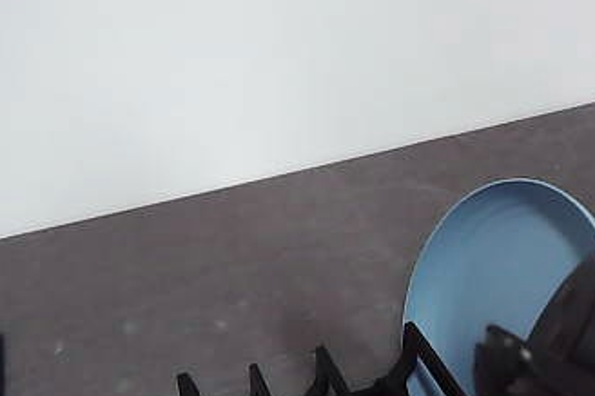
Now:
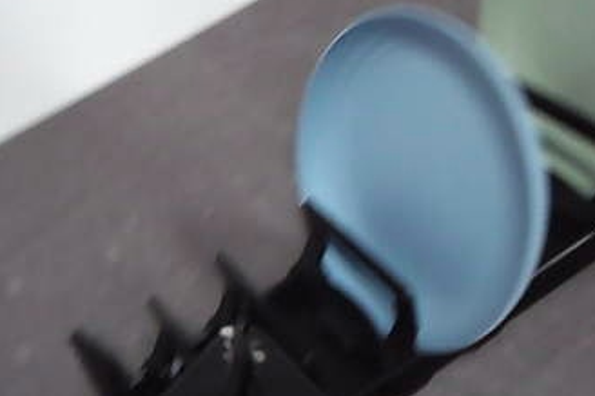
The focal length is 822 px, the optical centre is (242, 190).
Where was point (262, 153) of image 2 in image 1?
[374, 278]
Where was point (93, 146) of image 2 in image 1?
[226, 230]
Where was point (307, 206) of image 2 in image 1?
[409, 328]
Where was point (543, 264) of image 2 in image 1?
out of view
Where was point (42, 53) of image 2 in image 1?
[207, 141]
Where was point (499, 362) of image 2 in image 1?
out of view
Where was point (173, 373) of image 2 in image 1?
out of view
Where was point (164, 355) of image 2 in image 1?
out of view
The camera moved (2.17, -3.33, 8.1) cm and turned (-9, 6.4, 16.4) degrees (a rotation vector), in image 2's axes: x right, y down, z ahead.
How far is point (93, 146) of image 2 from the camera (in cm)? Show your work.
In image 1: (226, 230)
Lens distortion: small
Corrected for the turn = (226, 230) rotated by (9, -6.4, -16.4) degrees = (128, 118)
Disparity in x = 128 − 93 = 35 px
Pixels from centre = 128 − 242 = -114 px
Depth = (focal length × move right − pixels from centre × move ahead) ÷ disparity = (822 × 2.17 − (-114) × 8.1) ÷ 35 = (1783.74 − (-923.4)) ÷ 35 = 2707.14 ÷ 35 = 77.3 cm
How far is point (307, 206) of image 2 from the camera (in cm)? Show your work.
In image 1: (409, 328)
Lens distortion: small
Corrected for the turn = (409, 328) rotated by (9, -6.4, -16.4) degrees = (328, 160)
Disparity in y = 160 − 206 = -46 px
Pixels from centre = 160 − 190 = -30 px
Depth = (focal length × move down − pixels from centre × move ahead) ÷ disparity = (822 × (-3.33) − (-30) × 8.1) ÷ (-46) = (-2737.26 − (-243)) ÷ (-46) = -2494.26 ÷ (-46) = 54.2 cm
